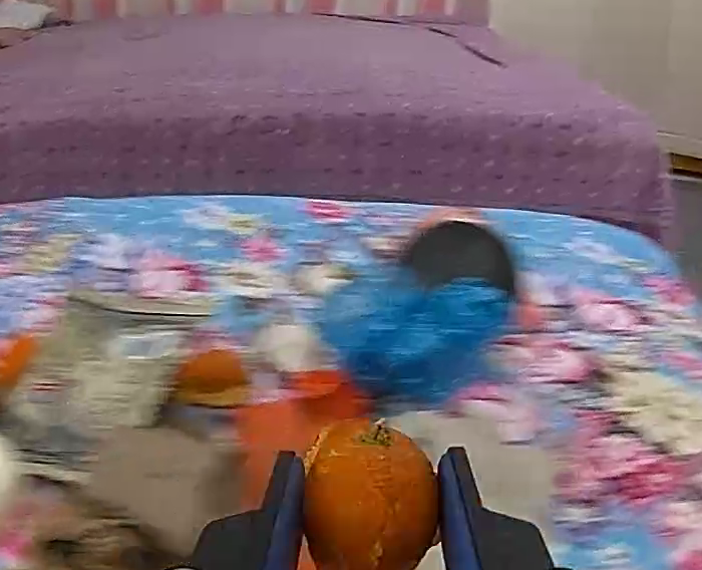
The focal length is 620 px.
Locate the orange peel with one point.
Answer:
(372, 518)

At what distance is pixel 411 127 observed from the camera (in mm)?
1011

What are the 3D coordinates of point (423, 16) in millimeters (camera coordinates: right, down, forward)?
(331, -1256, 2700)

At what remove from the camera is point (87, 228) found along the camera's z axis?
460 mm

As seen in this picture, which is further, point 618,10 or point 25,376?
point 618,10

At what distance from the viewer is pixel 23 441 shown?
26.5cm

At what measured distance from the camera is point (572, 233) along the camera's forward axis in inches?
19.21

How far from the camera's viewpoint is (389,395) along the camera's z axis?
0.316 meters

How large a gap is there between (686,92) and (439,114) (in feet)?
6.427

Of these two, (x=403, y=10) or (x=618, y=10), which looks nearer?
(x=618, y=10)

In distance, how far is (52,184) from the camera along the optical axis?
100.5 centimetres

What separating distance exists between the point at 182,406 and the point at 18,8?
2883mm

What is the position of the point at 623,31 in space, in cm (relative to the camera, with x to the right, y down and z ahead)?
(110.8, -105.7, 223.2)

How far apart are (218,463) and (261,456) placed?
1.94 inches

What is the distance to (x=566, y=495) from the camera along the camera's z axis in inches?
10.52

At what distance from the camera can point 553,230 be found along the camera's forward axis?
48.9 cm

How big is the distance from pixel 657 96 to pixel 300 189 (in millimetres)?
2031
